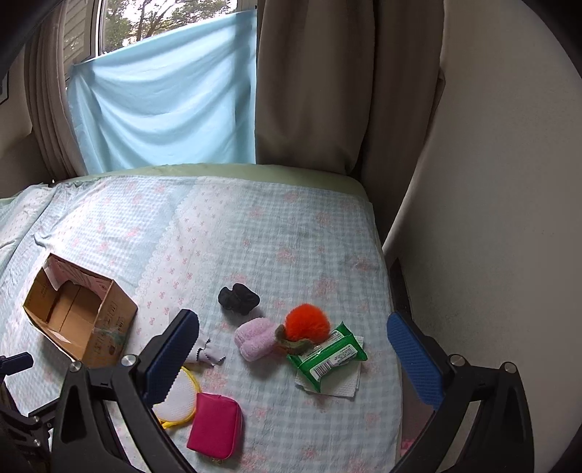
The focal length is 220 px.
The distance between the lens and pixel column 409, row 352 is 8.5cm.
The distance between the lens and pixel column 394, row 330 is 10.4cm.
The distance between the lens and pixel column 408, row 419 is 25.5cm.
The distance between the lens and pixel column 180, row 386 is 28.4cm.
